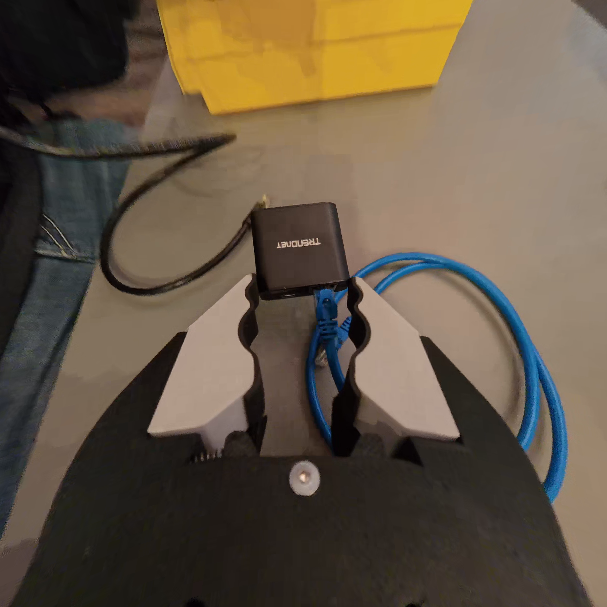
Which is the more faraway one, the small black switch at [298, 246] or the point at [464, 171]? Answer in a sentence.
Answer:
Measured from the camera, the farther of the small black switch at [298, 246] and the point at [464, 171] is the point at [464, 171].
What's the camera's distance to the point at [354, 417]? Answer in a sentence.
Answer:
Relative to the camera, the point at [354, 417] sits at a depth of 0.074 m.
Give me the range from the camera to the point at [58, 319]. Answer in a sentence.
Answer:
In this image, the depth of the point at [58, 319] is roughly 0.228 m.
